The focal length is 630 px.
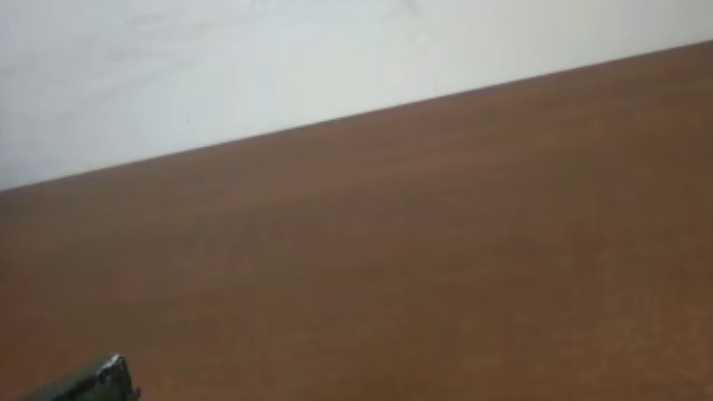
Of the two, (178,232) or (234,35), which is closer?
(178,232)

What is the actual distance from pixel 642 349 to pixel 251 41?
47.7 cm

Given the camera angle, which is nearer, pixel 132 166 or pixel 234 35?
pixel 234 35

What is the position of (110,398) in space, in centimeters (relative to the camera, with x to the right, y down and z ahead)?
(-3.4, 2.8, 9.4)

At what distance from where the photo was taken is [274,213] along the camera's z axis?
53.7cm

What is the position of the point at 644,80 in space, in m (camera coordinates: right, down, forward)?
(0.257, -0.107, 0.527)

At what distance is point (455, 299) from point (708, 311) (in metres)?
0.138

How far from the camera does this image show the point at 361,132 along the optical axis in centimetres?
62.0

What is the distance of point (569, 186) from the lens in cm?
43.2

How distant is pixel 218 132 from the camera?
0.701m

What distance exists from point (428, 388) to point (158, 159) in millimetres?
497

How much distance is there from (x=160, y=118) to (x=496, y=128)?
373 mm

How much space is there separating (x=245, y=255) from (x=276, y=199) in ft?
0.251

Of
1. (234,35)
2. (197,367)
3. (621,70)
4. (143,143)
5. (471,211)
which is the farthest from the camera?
(143,143)

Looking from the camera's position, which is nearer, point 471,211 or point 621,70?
point 471,211

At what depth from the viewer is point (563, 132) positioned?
497mm

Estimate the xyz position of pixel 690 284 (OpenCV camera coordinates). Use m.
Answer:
(0.180, 0.046, 0.322)

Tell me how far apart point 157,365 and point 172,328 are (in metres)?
0.034

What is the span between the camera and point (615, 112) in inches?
19.47

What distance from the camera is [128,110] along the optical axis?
0.705 m

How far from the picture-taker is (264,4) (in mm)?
610

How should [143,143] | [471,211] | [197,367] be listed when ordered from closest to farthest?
[197,367]
[471,211]
[143,143]

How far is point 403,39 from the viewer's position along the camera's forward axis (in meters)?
0.606
